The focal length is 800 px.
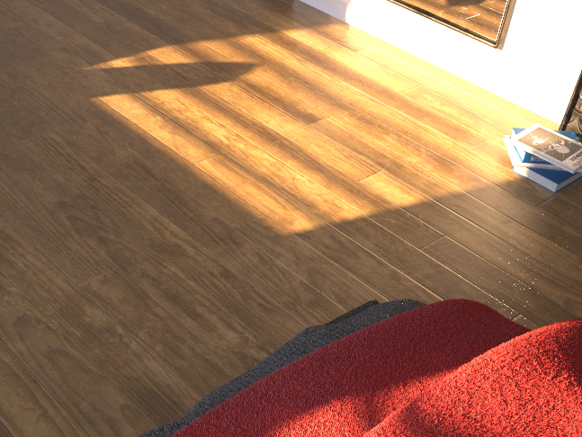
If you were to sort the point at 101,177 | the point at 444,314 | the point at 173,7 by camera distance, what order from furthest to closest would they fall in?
the point at 173,7, the point at 101,177, the point at 444,314

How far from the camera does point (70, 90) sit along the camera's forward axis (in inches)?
106

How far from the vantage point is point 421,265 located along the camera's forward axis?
209 centimetres

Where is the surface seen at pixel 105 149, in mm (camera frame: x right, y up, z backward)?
(-552, 203, -2402)

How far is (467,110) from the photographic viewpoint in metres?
2.86

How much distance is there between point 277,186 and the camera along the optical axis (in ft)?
7.64

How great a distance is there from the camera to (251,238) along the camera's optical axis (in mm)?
2110

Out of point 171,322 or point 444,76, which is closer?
point 171,322

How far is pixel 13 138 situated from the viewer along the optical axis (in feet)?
7.87

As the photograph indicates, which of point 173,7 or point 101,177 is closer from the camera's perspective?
point 101,177

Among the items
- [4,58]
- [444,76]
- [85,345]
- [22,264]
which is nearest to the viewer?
[85,345]

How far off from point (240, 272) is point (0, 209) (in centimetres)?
67

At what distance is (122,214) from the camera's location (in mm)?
2142

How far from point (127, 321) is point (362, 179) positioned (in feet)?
3.00

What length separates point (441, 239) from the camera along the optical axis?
2.19 meters

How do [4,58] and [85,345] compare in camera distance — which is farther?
[4,58]

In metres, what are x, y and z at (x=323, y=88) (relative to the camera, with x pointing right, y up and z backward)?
(0.11, 0.46, -2.88)

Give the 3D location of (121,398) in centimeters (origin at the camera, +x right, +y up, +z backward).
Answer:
(-35, -37, -161)

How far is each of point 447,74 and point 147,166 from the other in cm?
131

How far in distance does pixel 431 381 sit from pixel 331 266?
1.04 m

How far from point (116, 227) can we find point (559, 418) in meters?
1.45

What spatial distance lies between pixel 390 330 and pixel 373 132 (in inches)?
63.0

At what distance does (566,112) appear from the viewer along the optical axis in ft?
8.65
